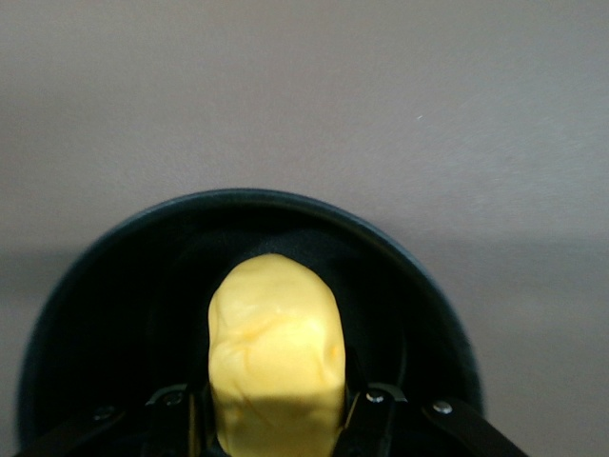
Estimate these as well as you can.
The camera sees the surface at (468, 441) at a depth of nine centimetres.
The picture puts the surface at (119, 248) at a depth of fourteen centimetres.
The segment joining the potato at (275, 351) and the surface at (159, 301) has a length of twelve centimetres.
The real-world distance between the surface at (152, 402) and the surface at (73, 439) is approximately two centimetres.
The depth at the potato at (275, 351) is twelve centimetres.
